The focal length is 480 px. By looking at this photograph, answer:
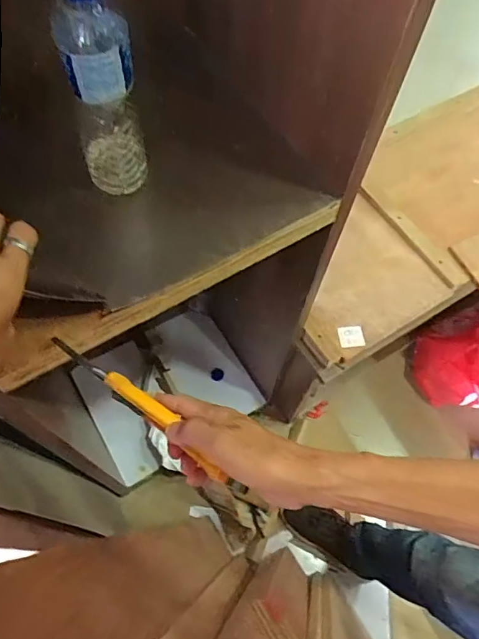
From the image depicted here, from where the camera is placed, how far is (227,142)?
0.740m

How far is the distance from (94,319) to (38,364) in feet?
0.216

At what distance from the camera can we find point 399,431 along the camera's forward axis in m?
1.354

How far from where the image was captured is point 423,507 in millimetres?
338

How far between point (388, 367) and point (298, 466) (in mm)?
1093

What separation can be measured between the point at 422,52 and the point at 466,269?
24.91 inches

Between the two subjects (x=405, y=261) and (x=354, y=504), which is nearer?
(x=354, y=504)

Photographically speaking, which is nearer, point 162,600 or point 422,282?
point 162,600

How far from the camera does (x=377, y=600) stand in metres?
1.145

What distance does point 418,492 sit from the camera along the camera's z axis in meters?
0.340

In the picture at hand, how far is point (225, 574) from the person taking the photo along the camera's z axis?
80.3 cm

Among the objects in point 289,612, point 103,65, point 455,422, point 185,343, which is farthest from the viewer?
point 455,422

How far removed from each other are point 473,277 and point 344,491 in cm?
83.4

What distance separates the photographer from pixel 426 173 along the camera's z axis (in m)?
1.137

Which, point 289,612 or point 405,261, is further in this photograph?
point 405,261

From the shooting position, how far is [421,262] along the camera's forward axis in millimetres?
1035

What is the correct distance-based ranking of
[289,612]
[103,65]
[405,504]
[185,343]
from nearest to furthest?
[405,504] → [103,65] → [289,612] → [185,343]

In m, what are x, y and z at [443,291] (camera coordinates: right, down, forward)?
(0.425, -0.057, 1.003)

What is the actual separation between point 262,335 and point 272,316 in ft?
0.212

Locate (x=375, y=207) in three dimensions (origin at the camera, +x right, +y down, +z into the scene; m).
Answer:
(0.303, -0.250, 1.074)

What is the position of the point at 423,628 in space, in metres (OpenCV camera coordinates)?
(0.435, 0.730, 1.127)

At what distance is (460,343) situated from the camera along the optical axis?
129.0 cm

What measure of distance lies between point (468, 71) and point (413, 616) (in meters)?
1.465
